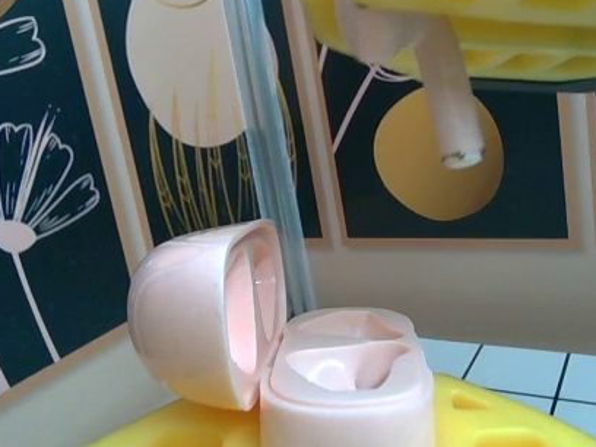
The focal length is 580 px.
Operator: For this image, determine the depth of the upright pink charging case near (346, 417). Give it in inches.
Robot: ~2.3 in
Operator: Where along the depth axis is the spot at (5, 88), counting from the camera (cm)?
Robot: ~55.7 cm
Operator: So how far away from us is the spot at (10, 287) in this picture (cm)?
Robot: ~56.5 cm
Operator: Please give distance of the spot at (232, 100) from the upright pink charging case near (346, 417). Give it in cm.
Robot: ~79.3 cm
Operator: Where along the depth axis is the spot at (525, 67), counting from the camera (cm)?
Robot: ~9.6 cm
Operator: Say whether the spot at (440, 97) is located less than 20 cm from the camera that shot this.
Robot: yes
